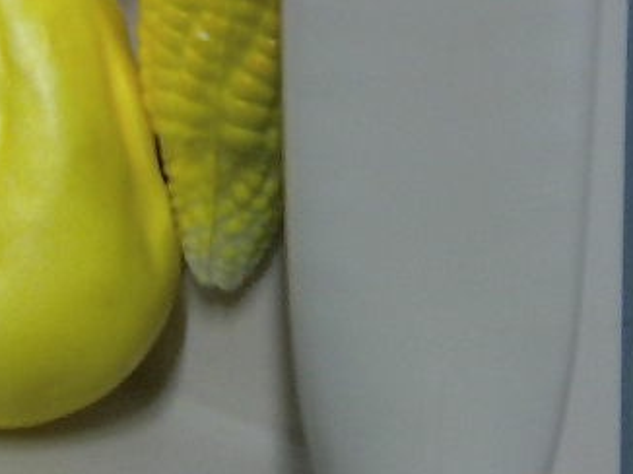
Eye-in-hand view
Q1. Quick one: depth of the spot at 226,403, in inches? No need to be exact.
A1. 7 inches

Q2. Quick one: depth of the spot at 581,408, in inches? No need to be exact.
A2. 7 inches

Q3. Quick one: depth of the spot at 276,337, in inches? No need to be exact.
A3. 7 inches

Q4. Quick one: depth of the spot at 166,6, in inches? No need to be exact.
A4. 6 inches

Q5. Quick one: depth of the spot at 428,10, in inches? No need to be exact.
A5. 4 inches

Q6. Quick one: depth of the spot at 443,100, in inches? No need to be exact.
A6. 4 inches

